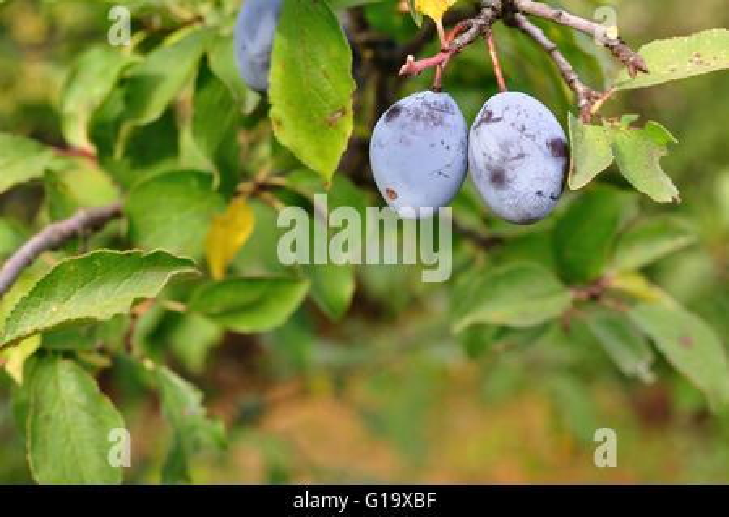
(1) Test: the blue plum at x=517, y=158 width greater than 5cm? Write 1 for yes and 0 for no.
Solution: 0
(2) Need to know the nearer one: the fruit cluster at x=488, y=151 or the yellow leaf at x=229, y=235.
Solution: The fruit cluster.
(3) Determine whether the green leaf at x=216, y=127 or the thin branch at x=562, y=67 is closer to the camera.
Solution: The thin branch.
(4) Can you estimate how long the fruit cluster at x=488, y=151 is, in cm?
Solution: Roughly 6.1cm.
